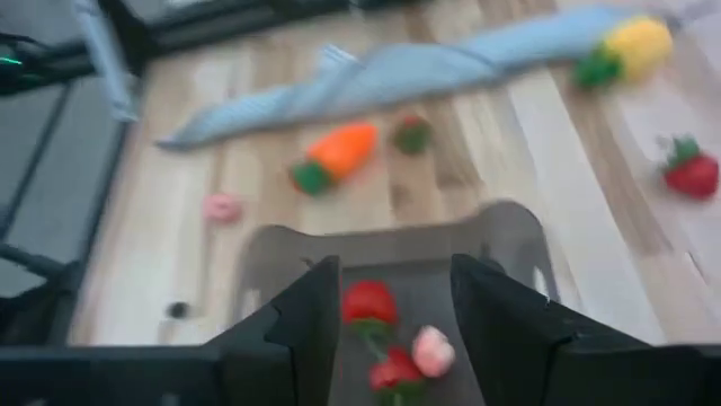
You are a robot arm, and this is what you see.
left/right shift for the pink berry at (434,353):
Right by 4 centimetres.
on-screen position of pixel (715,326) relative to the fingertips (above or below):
Below.
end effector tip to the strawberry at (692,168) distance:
29 centimetres.
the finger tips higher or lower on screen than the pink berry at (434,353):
Higher.
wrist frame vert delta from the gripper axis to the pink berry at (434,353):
Down by 12 centimetres.
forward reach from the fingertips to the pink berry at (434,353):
10 centimetres.
